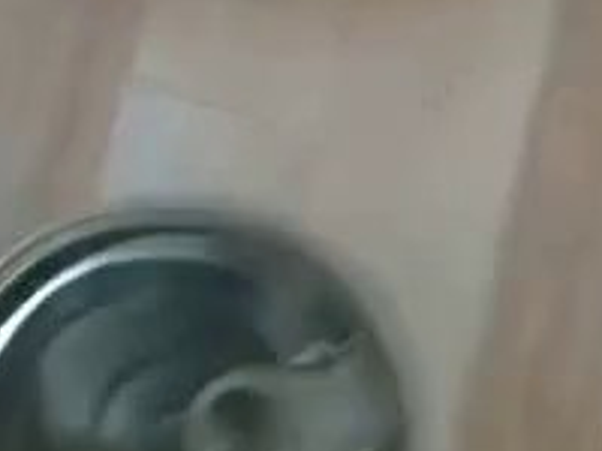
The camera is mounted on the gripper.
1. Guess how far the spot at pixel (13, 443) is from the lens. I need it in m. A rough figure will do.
0.15
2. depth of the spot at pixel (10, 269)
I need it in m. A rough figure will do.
0.16
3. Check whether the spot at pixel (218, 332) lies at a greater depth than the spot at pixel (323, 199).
No.
